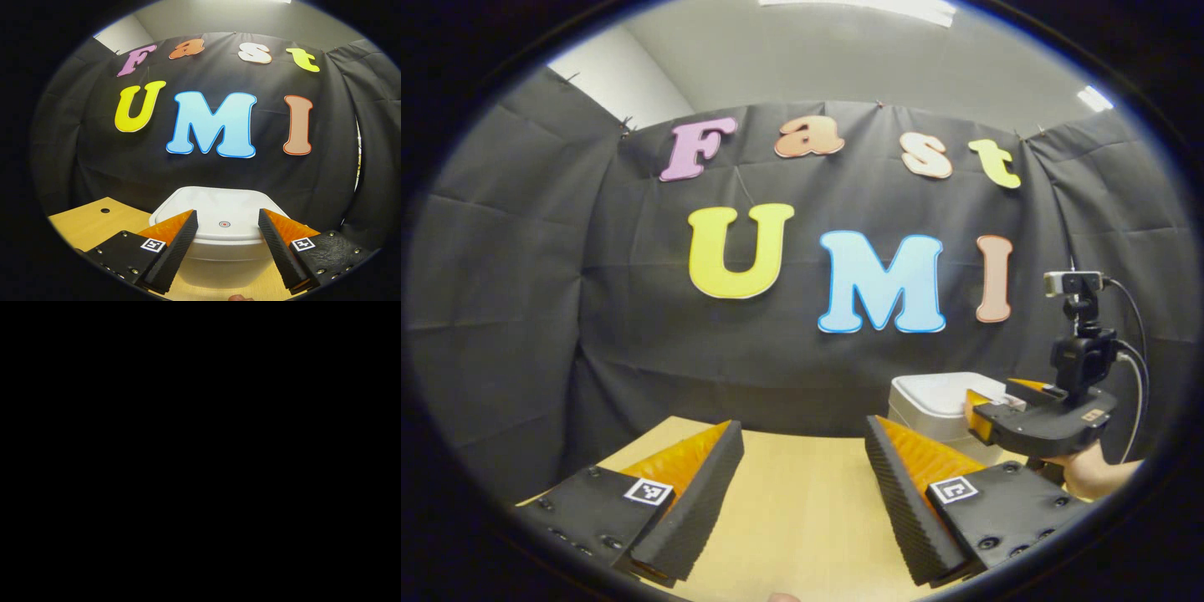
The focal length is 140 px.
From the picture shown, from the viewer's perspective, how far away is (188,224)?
115 millimetres

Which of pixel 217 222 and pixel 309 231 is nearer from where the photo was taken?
pixel 309 231

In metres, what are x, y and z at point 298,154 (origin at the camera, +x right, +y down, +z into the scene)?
(0.420, 0.015, 0.456)

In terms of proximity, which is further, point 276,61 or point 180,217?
point 276,61

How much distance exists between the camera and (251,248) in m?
0.10

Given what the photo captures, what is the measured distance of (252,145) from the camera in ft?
1.54

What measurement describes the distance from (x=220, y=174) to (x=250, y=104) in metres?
0.34

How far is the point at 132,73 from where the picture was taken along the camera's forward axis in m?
0.63

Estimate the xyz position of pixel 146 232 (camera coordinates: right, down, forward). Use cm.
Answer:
(-5.3, 7.9, 8.9)

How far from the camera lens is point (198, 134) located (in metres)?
0.51

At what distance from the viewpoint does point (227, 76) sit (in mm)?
515

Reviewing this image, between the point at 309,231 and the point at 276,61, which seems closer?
the point at 309,231

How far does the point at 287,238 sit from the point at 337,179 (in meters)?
0.65

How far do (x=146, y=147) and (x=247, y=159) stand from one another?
0.44 metres

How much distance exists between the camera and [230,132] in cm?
48.3

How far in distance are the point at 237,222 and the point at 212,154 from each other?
37.1 centimetres

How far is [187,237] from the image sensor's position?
9.9 centimetres

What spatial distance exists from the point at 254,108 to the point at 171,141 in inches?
14.61

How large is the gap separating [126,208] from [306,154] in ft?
3.09

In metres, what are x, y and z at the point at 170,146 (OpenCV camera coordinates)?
(-0.124, -0.017, 0.536)

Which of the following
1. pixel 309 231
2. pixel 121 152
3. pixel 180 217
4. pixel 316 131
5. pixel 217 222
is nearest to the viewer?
pixel 309 231

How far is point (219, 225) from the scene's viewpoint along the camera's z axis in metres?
0.14

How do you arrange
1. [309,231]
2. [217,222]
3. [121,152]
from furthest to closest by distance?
[121,152] > [217,222] > [309,231]
